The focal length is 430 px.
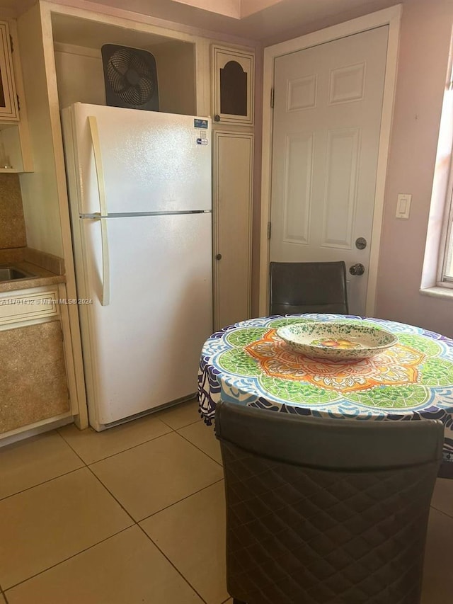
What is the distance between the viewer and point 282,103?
9.04 ft

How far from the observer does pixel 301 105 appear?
8.70 ft

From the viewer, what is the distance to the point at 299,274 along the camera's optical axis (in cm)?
235

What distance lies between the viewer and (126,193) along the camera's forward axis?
7.39 feet

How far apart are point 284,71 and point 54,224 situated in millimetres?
1688

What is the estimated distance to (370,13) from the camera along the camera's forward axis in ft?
7.28

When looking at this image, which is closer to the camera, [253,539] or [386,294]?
[253,539]

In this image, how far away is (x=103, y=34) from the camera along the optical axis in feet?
7.93

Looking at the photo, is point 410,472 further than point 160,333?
No

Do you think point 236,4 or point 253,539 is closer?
point 253,539

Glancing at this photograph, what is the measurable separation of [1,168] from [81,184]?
0.75 metres

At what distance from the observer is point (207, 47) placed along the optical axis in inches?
101

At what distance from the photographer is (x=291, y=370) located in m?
1.47

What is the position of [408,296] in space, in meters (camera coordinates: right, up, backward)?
(0.98, 0.03, -2.34)

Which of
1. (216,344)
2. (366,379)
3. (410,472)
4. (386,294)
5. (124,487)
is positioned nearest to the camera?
(410,472)

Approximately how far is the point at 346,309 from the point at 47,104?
1.85 meters

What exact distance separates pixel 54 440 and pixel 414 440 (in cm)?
213

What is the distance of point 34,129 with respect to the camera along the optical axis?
233cm

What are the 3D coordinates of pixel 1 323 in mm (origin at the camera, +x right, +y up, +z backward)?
(-1129, -107, -2172)

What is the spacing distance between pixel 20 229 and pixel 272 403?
2.17 metres

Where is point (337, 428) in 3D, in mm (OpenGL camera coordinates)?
(221, -252, -861)

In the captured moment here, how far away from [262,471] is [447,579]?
1.13 meters

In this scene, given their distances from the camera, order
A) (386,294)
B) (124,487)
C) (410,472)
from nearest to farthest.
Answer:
(410,472) → (124,487) → (386,294)
